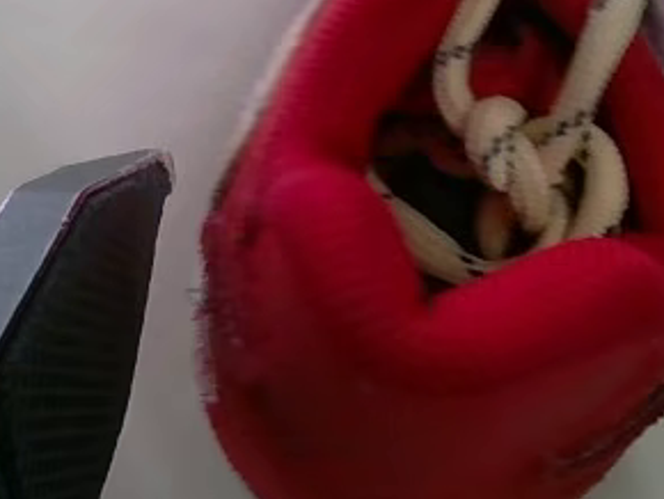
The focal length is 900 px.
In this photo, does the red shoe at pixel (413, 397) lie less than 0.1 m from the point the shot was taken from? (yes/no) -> yes
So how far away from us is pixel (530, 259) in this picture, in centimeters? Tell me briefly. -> Along the camera's viewing axis, pixel (530, 259) is 8.7 cm out.
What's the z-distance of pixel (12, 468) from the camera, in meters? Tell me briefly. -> The z-distance from the camera to pixel (12, 468) is 0.066 m.
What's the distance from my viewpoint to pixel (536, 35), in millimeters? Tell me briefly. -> The depth of pixel (536, 35) is 97 mm.
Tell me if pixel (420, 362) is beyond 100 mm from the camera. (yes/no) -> no
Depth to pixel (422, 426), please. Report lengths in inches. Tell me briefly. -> The z-distance from the camera to pixel (422, 426) is 3.3 in.
